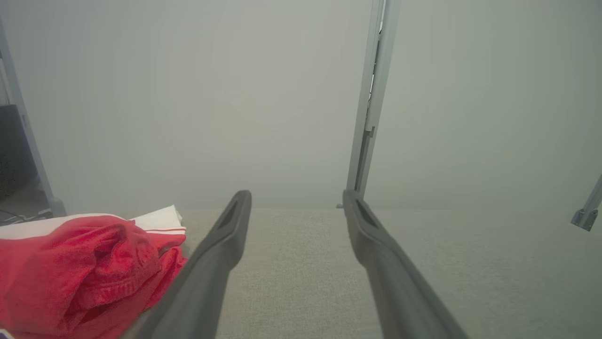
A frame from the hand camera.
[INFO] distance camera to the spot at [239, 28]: 0.570 metres
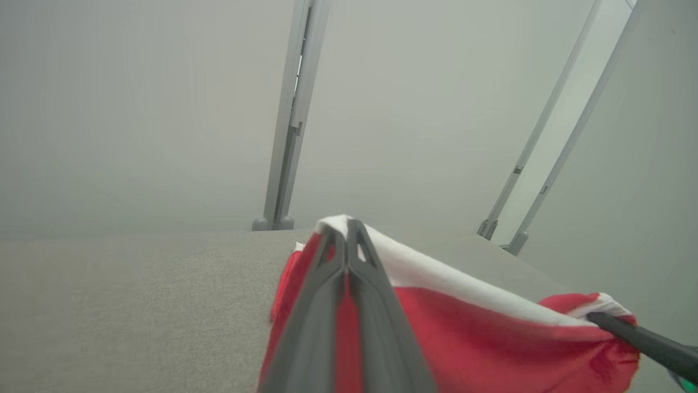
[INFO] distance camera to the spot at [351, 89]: 0.661 metres
